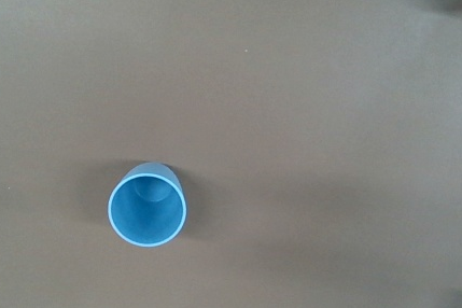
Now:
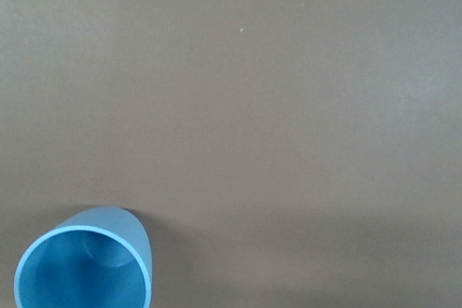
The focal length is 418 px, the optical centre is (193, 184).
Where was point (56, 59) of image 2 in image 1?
[123, 64]
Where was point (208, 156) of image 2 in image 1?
[220, 132]
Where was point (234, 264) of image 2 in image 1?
[233, 204]
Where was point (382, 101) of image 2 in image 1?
[336, 102]
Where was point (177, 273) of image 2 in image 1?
[195, 208]
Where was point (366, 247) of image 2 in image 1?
[320, 196]
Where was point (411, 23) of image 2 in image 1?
[358, 51]
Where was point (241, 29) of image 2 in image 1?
[247, 50]
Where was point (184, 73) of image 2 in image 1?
[208, 77]
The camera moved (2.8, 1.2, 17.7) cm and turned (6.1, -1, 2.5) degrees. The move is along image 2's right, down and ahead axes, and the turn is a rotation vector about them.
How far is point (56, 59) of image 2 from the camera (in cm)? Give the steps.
Match in image 1: (123, 64)
Lens distortion: small
Corrected for the turn = (123, 64) rotated by (-6.1, 1, -2.5) degrees = (128, 114)
Parallax in x = 128 − 56 = 72 px
Pixels from centre = 128 − 193 = -65 px
Depth = (focal length × move right − pixels from centre × move ahead) ÷ parallax = (418 × 2.8 − (-65) × 17.7) ÷ 72 = (1170.4 − (-1150.5)) ÷ 72 = 2320.9 ÷ 72 = 32.2 cm
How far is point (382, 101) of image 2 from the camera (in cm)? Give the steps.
Match in image 1: (336, 102)
Lens distortion: small
Corrected for the turn = (336, 102) rotated by (-6.1, 1, -2.5) degrees = (339, 141)
Parallax in x = 339 − 382 = -43 px
Pixels from centre = 339 − 193 = 146 px
Depth = (focal length × move right − pixels from centre × move ahead) ÷ parallax = (418 × 2.8 − 146 × 17.7) ÷ (-43) = (1170.4 − 2584.2) ÷ (-43) = -1413.8 ÷ (-43) = 32.9 cm
